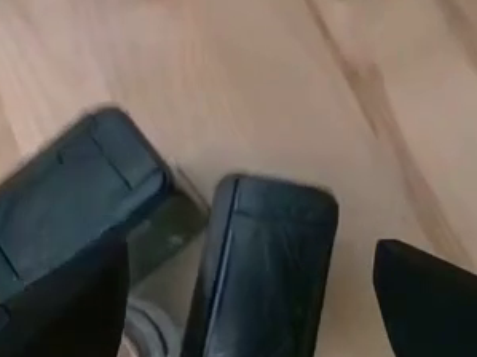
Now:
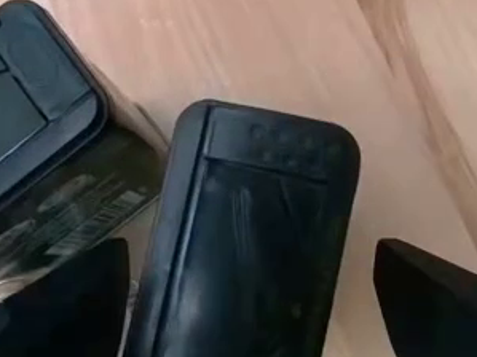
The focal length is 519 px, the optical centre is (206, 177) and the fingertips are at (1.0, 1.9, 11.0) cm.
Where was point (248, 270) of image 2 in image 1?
[266, 285]
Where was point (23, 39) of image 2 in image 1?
[112, 133]
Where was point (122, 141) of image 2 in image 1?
[175, 198]
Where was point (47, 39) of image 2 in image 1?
[128, 133]
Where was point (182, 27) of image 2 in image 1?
[211, 106]
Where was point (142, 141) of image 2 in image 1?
[188, 198]
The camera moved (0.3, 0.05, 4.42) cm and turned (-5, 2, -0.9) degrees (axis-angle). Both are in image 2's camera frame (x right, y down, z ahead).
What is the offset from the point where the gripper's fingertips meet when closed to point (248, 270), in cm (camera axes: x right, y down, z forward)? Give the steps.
Match in image 1: (266, 285)
Lens distortion: small
With the camera's turn undone = (266, 285) rotated by (5, -2, 0.9) degrees = (246, 239)
Shift in y = 239 - 270 = -31 px
Pixels from centre = 239 - 177 = 62 px
Depth = (focal length · move down - pixels from centre · move ahead) / shift = (519 · 0.05 - 62 · 4.42) / (-31) = (25.95 - 274.04) / (-31) = -248.09 / (-31) = 8.0 cm
Right of the camera = (x - centre x) · depth / focal length = (248 - 206) · 8.0 / 519 = 0.6 cm
Down from the camera = (y - centre y) · depth / focal length = (270 - 177) · 8.0 / 519 = 1.4 cm
Offset = (right, down, depth) - fingertips = (0.6, 1.4, 8.0) - (1.0, 1.9, 11.0) = (-0.4, -0.5, -3.0) cm
Between the fingers? maybe
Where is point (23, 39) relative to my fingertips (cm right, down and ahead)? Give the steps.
Match in image 1: (112, 133)
Lens distortion: small
With the camera's turn undone = (112, 133) rotated by (5, -2, 0.9) degrees = (93, 85)
Shift in x = 93 - 23 = 70 px
Pixels from centre = 93 - 206 = -113 px
Depth = (focal length · move right - pixels from centre · move ahead) / shift = (519 · 0.3 - (-113) · 4.42) / 70 = (155.7 - (-499.46)) / 70 = 655.16 / 70 = 9.4 cm
Right of the camera = (x - centre x) · depth / focal length = (23 - 206) · 9.4 / 519 = -3.3 cm
Down from the camera = (y - centre y) · depth / focal length = (39 - 177) · 9.4 / 519 = -2.5 cm
Offset = (right, down, depth) - fingertips = (-3.3, -2.5, 9.4) - (1.0, 1.9, 11.0) = (-4.3, -4.4, -1.6) cm
Between the fingers? no
